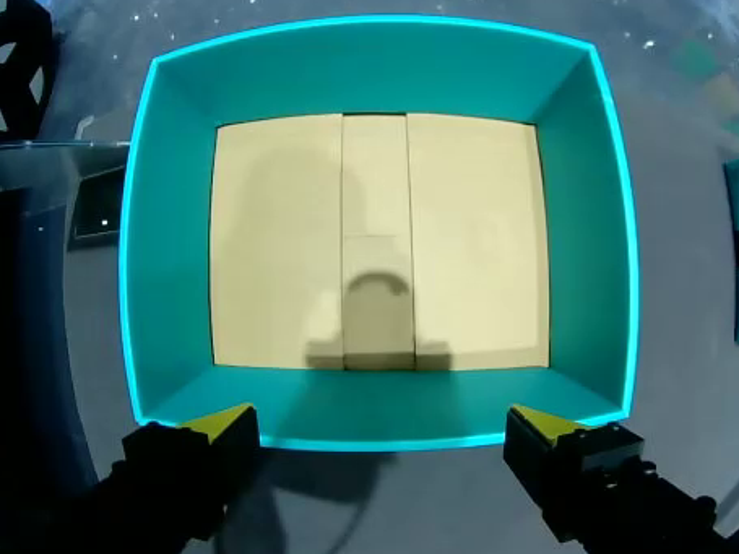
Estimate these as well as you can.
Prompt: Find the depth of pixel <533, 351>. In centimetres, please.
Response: 32.1

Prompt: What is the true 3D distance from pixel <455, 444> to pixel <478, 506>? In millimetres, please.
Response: 228

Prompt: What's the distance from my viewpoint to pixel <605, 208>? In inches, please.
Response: 8.6

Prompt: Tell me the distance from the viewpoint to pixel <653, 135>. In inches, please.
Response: 12.7

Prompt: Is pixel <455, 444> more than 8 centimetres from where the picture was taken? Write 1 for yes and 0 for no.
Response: 1

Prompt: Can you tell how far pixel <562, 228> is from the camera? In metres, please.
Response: 0.292

